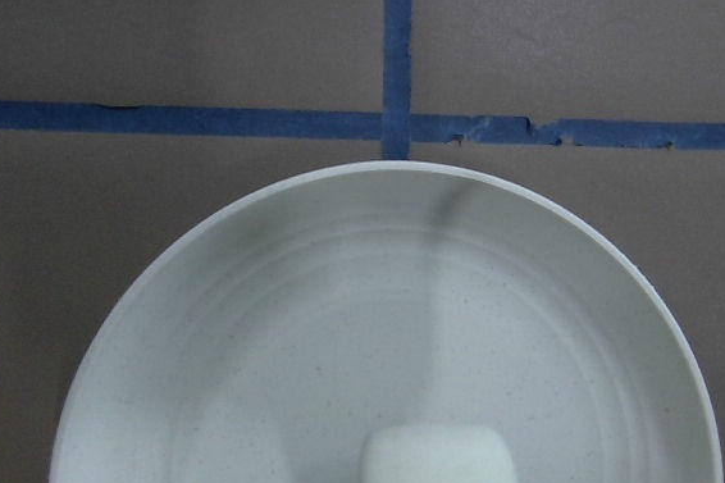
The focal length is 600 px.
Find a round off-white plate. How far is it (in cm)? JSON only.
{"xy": [237, 359], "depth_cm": 20.2}
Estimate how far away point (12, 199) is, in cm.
20.4
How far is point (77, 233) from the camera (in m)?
0.205
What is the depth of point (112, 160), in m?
0.206
